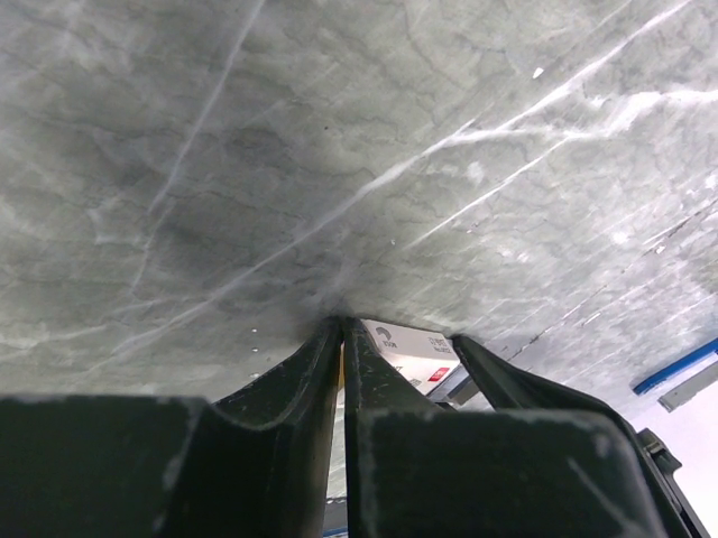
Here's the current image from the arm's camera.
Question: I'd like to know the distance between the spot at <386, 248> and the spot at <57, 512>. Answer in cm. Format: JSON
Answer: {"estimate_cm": 10.9}

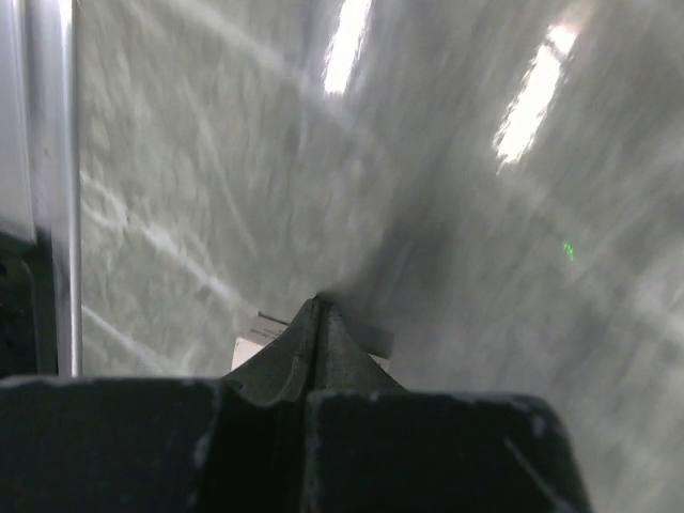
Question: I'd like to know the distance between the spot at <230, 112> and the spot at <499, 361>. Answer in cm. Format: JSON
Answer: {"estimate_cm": 12.2}

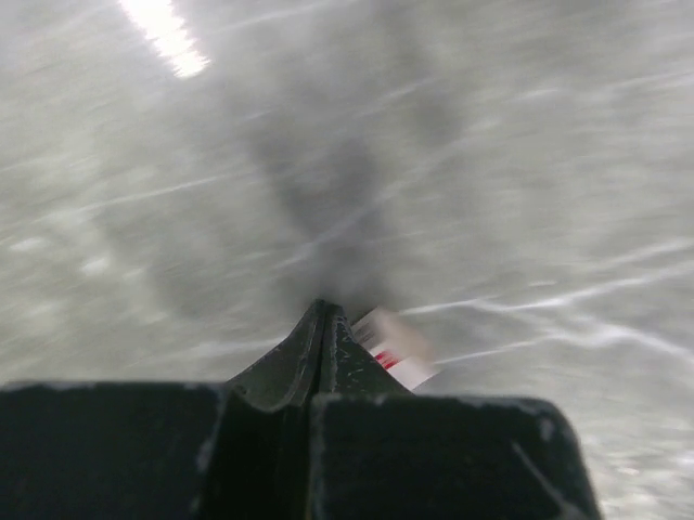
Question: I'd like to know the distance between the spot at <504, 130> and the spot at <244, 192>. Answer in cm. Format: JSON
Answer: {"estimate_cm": 7.8}

